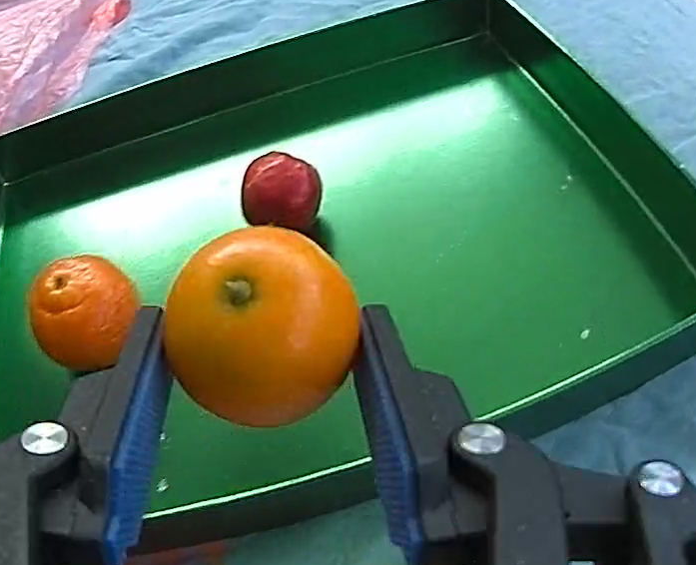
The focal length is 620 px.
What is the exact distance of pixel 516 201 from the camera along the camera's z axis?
0.832 feet

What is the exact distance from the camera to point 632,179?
0.799 ft

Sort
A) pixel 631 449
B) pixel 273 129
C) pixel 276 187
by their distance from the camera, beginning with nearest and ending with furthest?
pixel 631 449
pixel 276 187
pixel 273 129

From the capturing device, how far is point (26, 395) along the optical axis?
0.224 meters

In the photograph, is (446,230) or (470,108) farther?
(470,108)

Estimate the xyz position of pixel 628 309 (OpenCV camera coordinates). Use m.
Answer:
(0.106, 0.014, 0.216)

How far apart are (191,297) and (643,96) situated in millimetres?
258

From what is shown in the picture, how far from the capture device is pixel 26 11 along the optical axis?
0.414 metres

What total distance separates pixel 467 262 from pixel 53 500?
192 mm

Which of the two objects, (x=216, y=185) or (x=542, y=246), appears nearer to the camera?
(x=542, y=246)

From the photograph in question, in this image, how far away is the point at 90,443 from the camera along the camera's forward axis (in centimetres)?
8.0

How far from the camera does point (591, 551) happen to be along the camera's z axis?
7.7cm

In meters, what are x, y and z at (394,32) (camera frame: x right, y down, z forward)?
(0.028, -0.132, 0.310)

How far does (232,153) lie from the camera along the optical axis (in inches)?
11.57

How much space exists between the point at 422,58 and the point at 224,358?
26.4 centimetres

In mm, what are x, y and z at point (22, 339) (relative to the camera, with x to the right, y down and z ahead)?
(-139, 30, 240)

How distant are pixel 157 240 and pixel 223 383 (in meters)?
0.179

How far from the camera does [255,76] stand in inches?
11.97

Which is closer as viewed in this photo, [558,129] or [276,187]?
[276,187]

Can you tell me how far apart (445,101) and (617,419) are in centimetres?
17.8

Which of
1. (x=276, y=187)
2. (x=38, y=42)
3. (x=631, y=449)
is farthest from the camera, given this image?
(x=38, y=42)

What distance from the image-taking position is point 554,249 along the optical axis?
23.7cm

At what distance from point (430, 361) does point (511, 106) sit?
0.144m
